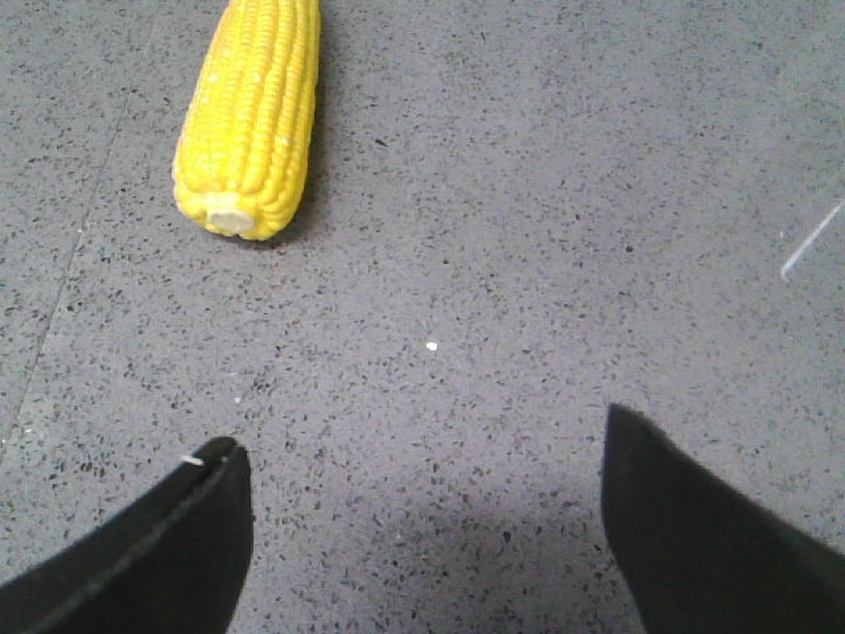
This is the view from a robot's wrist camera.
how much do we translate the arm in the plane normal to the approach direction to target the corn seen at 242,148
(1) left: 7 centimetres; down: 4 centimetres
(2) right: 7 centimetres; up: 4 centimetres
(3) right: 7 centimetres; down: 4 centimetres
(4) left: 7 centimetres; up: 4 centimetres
(4) left: 7 centimetres; up: 4 centimetres
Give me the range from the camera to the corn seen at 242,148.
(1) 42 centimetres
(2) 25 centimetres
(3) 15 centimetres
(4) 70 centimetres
(2) 25 centimetres
